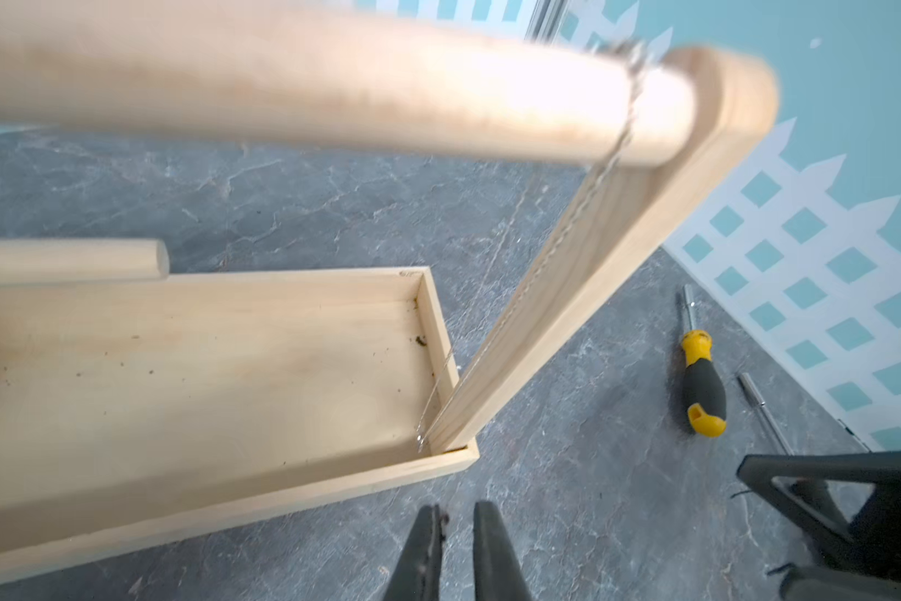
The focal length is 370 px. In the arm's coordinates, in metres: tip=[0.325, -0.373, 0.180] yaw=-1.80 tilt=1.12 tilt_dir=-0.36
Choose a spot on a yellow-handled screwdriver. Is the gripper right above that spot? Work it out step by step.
Yellow-handled screwdriver: at (704, 388)
Where the gripper would land: (382, 575)
Gap right in the image ≈ 0.280 m
Gap up in the image ≈ 0.139 m
Image right, in the arm's axes = (cos(yaw), sin(yaw)) = (cos(-1.80), sin(-1.80)) = (-0.227, -0.974)
Image up, in the arm's axes = (-sin(yaw), cos(yaw)) = (0.974, -0.227)
Move = gap right · image right + gap up · image up = 0.280 · (-0.227, -0.974) + 0.139 · (0.974, -0.227) = (0.072, -0.304) m
Target = tip + move = (0.325, -0.373) + (0.072, -0.304) = (0.397, -0.677) m
Length of the move = √(0.072² + (-0.304)²) = 0.312 m
Lined up (within 0.02 m)? 0.312 ≥ 0.02, so no
